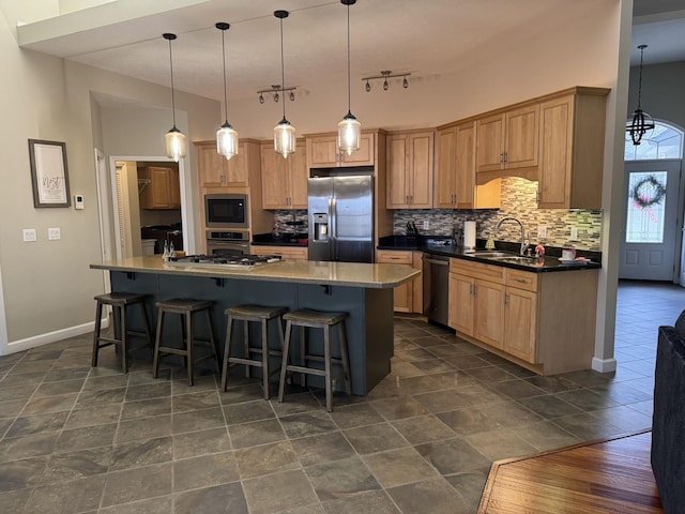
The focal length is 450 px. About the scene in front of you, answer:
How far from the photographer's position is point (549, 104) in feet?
11.9

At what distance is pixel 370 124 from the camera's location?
5.92 metres

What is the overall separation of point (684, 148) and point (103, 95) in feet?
28.1

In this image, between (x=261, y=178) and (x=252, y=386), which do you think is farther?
(x=261, y=178)

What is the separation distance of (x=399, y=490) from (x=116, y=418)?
1.93 m

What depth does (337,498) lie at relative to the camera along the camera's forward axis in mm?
2133

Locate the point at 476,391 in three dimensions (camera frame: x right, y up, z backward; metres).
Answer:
(0.99, -0.99, -3.34)

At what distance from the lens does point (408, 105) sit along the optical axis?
18.7ft

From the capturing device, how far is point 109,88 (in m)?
5.16

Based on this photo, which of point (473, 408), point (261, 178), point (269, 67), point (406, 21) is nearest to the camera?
point (473, 408)

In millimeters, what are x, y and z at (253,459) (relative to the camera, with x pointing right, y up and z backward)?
(-487, -1106, -2465)

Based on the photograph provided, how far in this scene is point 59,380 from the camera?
3.62 metres

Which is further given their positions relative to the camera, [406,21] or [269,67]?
[269,67]

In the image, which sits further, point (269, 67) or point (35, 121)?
point (269, 67)

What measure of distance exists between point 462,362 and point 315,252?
243 cm

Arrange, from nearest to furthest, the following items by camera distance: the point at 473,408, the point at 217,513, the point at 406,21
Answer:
1. the point at 217,513
2. the point at 473,408
3. the point at 406,21

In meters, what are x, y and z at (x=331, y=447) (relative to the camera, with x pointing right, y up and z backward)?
(-0.06, -1.08, -2.58)

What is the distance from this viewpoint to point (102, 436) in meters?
2.73

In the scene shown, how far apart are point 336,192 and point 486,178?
5.89 feet

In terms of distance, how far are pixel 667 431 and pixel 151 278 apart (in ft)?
12.5

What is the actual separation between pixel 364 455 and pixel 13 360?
3504 mm

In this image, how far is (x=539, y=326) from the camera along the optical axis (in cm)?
353

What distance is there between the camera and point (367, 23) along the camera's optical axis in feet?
12.6
